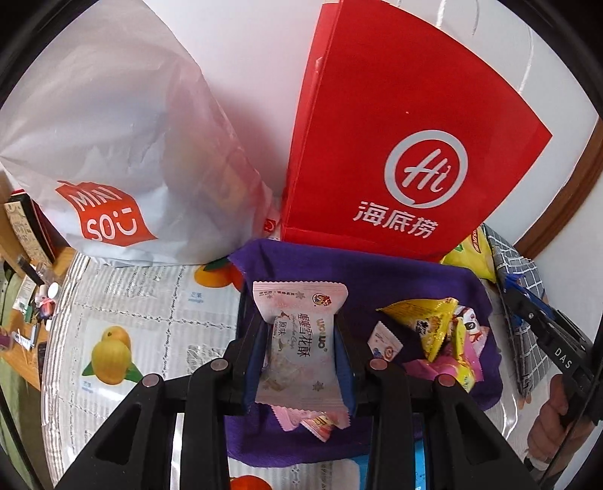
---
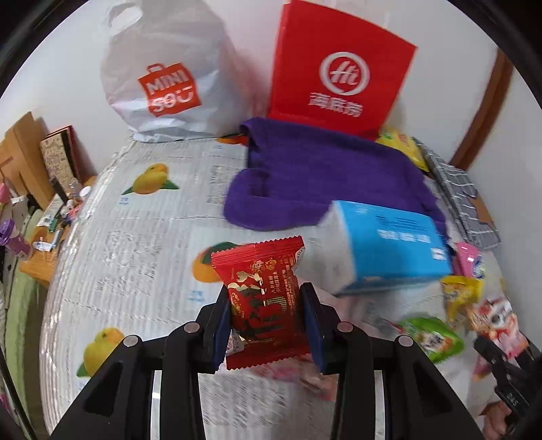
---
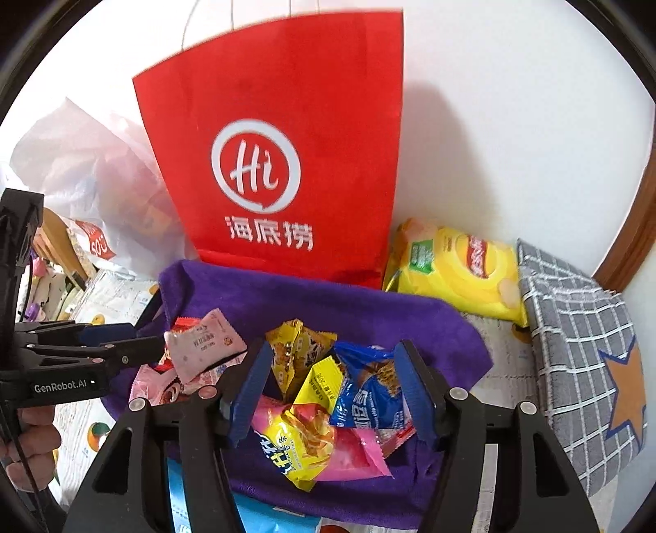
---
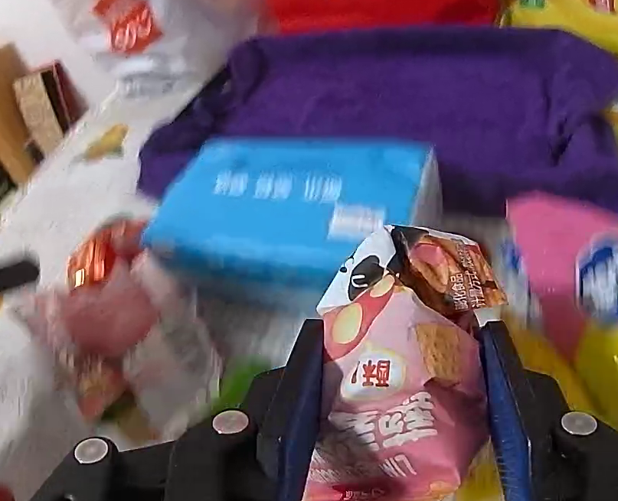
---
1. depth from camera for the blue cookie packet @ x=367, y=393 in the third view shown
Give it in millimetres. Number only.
149
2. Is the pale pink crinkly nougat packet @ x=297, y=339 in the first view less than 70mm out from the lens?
No
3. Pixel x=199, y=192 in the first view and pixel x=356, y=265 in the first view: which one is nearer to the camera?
pixel x=199, y=192 in the first view
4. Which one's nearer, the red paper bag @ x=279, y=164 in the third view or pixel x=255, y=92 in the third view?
pixel x=255, y=92 in the third view
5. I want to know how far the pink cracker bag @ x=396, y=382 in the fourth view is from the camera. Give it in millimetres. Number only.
102
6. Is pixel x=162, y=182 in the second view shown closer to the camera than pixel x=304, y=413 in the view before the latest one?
No
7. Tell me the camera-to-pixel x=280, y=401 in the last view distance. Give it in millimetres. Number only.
89
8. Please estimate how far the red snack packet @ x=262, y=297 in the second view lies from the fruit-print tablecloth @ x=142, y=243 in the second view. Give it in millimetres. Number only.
176
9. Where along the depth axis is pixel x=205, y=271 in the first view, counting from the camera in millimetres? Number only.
245
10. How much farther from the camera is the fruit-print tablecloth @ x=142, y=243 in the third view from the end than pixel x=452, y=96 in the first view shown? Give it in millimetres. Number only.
100
